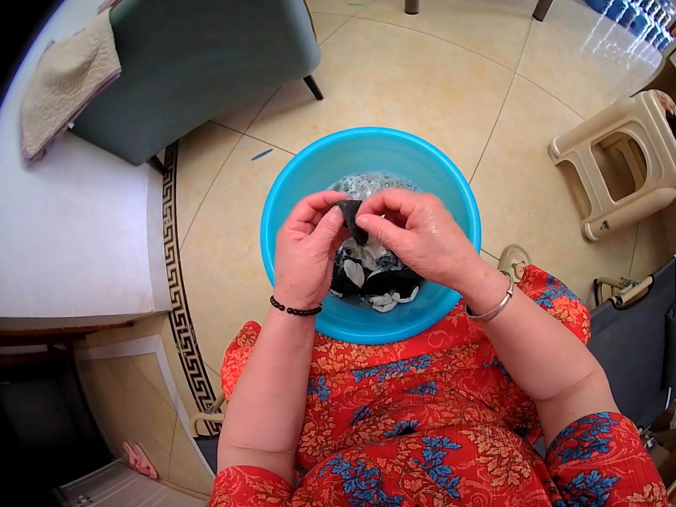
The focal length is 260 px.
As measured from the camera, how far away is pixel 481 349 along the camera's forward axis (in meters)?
0.315

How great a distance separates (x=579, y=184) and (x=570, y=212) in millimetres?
126

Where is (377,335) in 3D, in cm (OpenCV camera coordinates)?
(6.0, 12.9, 39.2)

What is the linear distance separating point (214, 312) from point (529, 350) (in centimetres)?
90.7

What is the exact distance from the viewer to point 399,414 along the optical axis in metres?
0.305

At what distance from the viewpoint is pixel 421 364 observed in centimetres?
38.9

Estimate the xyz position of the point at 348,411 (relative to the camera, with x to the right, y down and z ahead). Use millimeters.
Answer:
(11, 256, 367)

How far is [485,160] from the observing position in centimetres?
69.9

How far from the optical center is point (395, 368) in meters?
0.401

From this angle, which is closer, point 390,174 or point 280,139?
point 390,174

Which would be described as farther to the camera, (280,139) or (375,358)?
(280,139)

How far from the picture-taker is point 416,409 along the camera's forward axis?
0.305 meters

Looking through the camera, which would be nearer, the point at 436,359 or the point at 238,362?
the point at 238,362

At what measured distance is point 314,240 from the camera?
0.247 metres

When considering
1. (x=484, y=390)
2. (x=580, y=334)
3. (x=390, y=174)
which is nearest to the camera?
(x=580, y=334)

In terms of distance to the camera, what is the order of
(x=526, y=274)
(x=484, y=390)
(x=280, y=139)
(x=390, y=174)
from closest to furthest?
(x=484, y=390) < (x=526, y=274) < (x=390, y=174) < (x=280, y=139)

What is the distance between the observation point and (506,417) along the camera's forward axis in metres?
0.262

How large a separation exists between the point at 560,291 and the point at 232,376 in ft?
1.543

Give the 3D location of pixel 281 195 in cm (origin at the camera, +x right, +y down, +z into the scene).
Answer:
(-10.4, -10.5, 45.9)

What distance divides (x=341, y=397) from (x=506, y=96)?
3.546 ft

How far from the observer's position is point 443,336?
35.8cm

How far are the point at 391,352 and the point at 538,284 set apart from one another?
0.274 meters

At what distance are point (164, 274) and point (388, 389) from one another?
90.1 cm
